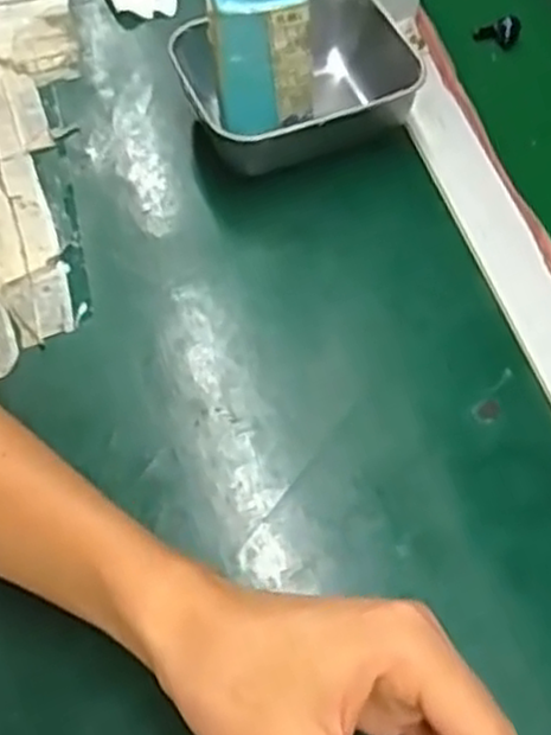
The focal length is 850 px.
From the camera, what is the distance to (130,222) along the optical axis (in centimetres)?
49.8

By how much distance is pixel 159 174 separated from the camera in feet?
1.70

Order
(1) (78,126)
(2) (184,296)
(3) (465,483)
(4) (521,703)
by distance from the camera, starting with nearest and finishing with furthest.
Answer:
(4) (521,703)
(3) (465,483)
(2) (184,296)
(1) (78,126)

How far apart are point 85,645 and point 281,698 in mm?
139

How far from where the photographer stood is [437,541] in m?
0.40

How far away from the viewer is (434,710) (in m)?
0.25

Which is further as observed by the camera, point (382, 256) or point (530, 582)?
point (382, 256)

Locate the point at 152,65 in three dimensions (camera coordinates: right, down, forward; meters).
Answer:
(-0.080, -0.198, 0.569)

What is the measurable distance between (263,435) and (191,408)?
3.9cm

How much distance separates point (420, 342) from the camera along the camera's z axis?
1.504 feet

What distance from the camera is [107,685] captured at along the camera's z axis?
0.36 metres

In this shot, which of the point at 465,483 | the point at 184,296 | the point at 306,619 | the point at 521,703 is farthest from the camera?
the point at 184,296

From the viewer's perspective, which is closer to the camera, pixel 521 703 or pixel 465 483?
pixel 521 703

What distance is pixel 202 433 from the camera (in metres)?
0.42

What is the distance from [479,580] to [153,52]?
0.40 m

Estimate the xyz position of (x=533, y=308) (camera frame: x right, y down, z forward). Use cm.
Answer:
(14.7, -3.3, 47.6)

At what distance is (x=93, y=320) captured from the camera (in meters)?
0.46

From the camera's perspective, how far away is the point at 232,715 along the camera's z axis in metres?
0.26

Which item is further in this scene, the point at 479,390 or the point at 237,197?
the point at 237,197

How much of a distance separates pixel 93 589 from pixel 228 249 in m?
0.24

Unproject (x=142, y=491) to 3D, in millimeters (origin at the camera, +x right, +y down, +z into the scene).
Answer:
(-64, 60, 410)

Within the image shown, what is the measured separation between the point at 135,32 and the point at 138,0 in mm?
26

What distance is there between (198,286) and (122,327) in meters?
0.05
